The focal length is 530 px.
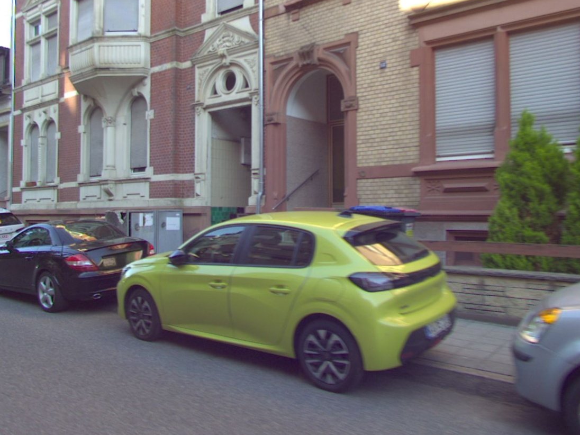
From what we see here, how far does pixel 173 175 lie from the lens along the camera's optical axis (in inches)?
535

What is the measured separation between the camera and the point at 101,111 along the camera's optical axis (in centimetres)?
1591

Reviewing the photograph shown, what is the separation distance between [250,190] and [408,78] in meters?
6.06

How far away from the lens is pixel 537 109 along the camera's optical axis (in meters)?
8.94

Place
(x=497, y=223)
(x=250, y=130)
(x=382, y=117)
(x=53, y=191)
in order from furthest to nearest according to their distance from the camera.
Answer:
(x=53, y=191) > (x=250, y=130) > (x=382, y=117) > (x=497, y=223)

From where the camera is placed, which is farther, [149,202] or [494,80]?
[149,202]

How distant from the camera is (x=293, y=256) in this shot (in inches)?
188

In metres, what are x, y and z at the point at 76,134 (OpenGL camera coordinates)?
(-6.89, 2.61, -16.35)

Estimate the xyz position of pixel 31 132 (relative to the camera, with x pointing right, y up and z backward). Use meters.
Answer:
(-9.82, 3.15, -19.06)

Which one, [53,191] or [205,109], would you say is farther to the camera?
[53,191]

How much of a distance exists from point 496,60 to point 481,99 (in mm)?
683

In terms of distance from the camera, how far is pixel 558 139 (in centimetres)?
759

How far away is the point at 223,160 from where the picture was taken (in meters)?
13.9

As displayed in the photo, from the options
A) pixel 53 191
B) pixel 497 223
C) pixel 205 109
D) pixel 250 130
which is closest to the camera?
pixel 497 223

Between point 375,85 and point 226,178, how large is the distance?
5.16 meters

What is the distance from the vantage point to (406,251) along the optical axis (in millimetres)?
4905

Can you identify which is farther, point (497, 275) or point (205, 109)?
point (205, 109)

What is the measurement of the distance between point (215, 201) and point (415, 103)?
19.3ft

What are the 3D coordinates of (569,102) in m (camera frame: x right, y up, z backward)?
(4.35, 1.76, -8.68)

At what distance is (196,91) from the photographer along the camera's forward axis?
13.3m

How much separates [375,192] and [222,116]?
17.4ft

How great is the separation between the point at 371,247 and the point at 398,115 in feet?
20.1

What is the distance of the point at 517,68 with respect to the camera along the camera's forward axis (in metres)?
9.10
